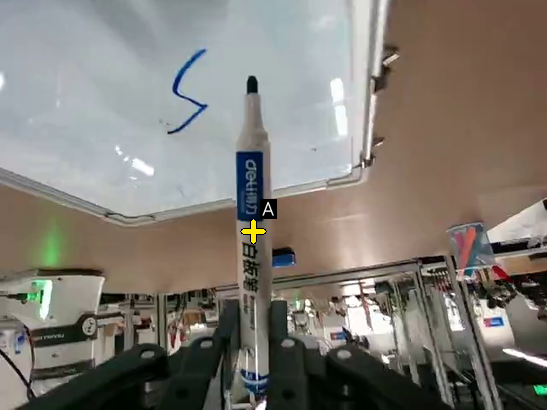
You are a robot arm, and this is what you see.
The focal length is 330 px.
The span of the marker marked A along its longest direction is 13.0 cm.
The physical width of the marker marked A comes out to 1.4 cm.
